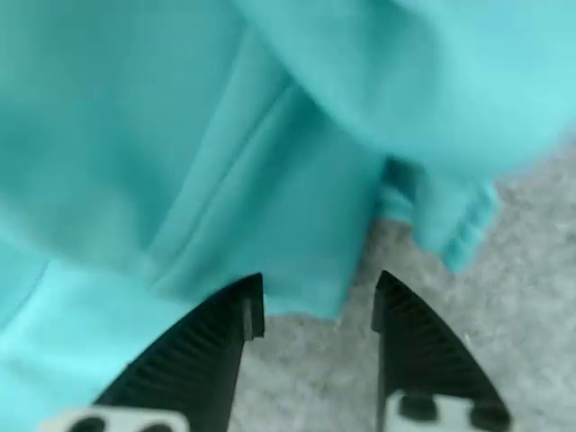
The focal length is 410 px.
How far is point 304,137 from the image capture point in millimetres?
111

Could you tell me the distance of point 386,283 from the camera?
120mm

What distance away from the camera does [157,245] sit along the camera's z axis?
0.122 m

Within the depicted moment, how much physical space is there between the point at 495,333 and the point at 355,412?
0.194 feet

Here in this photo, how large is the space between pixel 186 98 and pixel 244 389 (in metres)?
0.105

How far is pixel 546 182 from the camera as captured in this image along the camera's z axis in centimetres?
12.0

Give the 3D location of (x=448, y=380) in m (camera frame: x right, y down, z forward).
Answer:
(0.034, 0.034, 0.084)

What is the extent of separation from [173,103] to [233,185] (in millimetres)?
27

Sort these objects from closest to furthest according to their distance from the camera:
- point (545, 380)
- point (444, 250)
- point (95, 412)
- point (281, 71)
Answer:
1. point (95, 412)
2. point (281, 71)
3. point (444, 250)
4. point (545, 380)

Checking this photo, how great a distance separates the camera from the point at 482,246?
128 millimetres

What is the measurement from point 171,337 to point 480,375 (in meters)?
0.070

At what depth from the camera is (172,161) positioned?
114 mm

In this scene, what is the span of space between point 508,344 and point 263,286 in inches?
3.54

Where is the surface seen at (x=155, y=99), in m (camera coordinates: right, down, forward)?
(-0.034, -0.031, 0.107)

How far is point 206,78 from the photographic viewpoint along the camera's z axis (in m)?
0.106

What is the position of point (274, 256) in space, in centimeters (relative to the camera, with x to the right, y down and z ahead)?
(-0.3, 1.2, 12.5)

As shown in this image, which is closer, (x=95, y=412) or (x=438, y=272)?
(x=95, y=412)

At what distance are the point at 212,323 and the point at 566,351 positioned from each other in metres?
0.127

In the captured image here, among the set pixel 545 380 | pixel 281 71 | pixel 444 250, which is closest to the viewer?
pixel 281 71

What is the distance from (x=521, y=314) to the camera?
0.139 m

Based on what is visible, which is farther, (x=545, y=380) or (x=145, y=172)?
(x=545, y=380)

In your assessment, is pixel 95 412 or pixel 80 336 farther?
pixel 80 336

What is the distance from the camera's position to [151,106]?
0.108 meters
